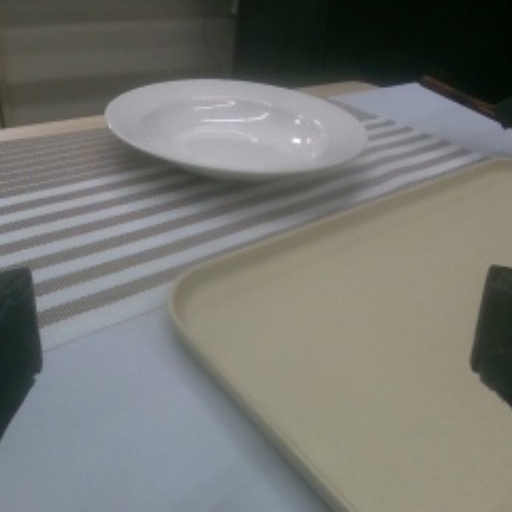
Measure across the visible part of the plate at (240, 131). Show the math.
Physical size ≈ 20.1 cm
Opposite edges: (107, 120), (366, 139)
Size in the image = √((366 - 107)² + (139 - 120)²) = 260 px
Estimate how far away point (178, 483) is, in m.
0.158
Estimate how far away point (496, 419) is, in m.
0.187
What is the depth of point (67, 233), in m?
0.280
